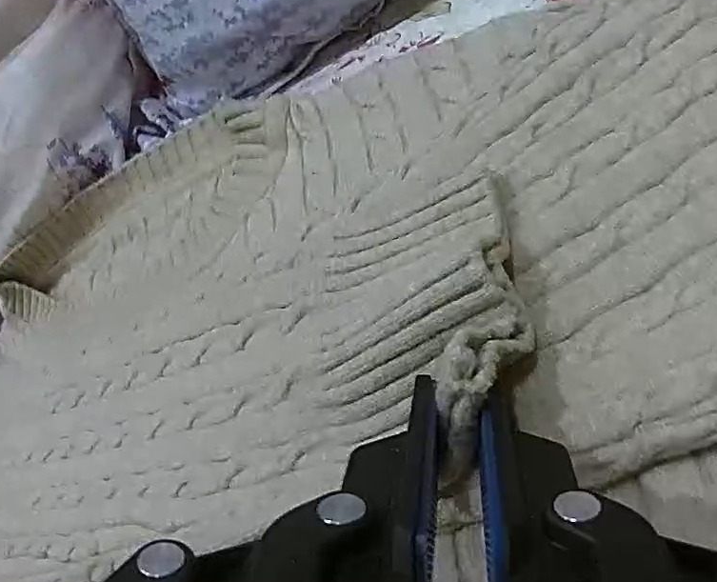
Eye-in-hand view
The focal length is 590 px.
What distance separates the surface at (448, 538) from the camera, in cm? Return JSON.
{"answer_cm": 12}
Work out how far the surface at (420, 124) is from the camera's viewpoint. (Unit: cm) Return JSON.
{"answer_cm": 19}
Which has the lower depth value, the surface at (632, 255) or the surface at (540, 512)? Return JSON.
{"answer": "surface at (540, 512)"}
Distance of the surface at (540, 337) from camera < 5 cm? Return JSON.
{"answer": false}
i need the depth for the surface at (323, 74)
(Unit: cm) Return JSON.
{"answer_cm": 26}
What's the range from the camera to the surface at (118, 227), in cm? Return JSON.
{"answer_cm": 29}
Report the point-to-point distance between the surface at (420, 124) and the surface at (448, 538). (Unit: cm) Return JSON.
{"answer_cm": 13}
